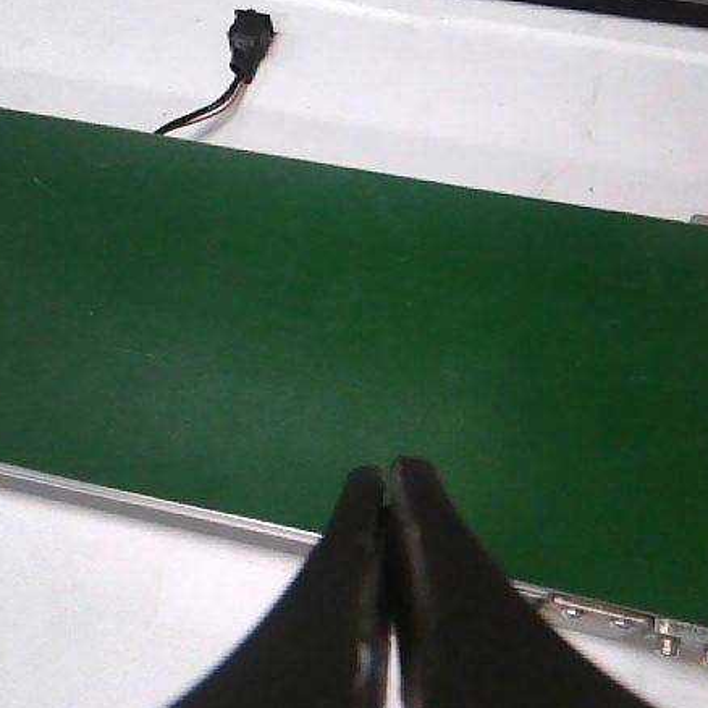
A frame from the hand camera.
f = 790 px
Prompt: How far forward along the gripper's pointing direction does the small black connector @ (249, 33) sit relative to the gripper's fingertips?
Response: 14.5 inches

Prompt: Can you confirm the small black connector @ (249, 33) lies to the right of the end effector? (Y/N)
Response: N

